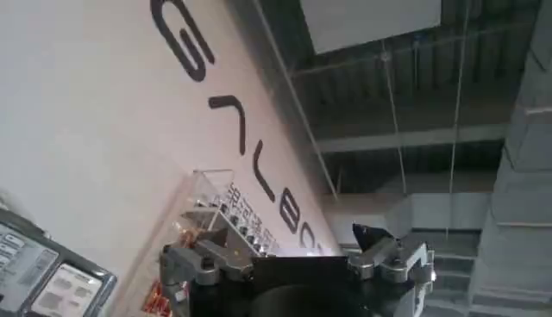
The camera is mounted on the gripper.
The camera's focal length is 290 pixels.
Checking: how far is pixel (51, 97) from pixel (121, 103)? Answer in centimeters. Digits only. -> 37.6
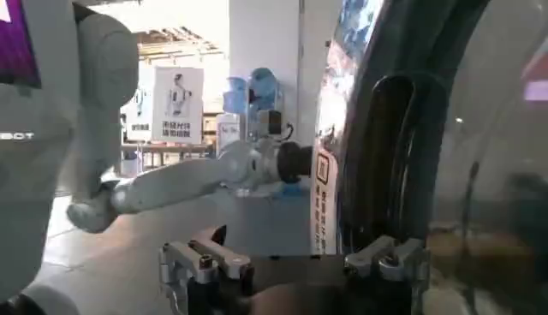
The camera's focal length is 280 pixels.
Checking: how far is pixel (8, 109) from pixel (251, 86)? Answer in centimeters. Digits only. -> 203.3
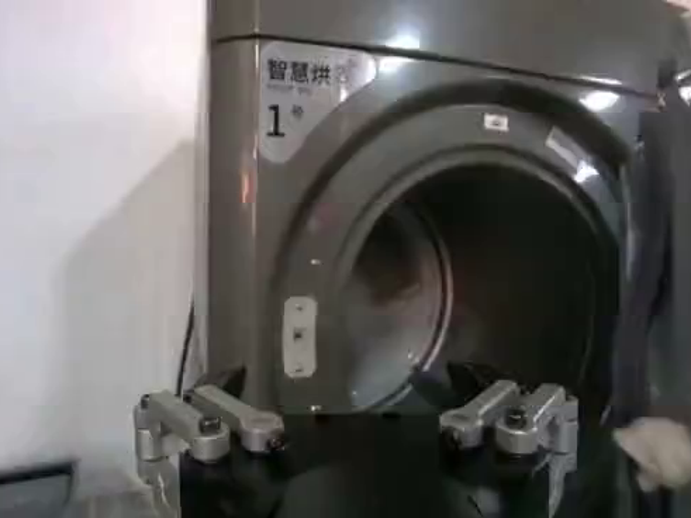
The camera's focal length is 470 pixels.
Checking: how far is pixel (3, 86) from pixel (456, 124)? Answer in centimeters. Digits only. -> 93.8
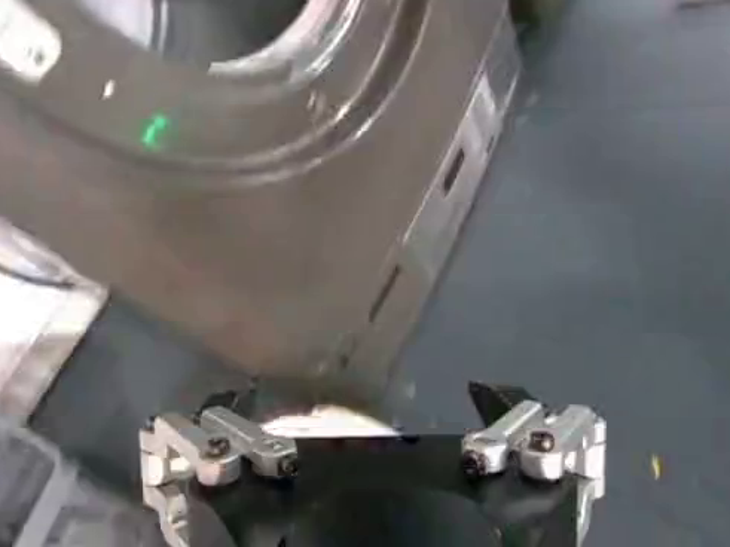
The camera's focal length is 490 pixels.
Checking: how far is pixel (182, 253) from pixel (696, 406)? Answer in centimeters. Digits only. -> 51.3
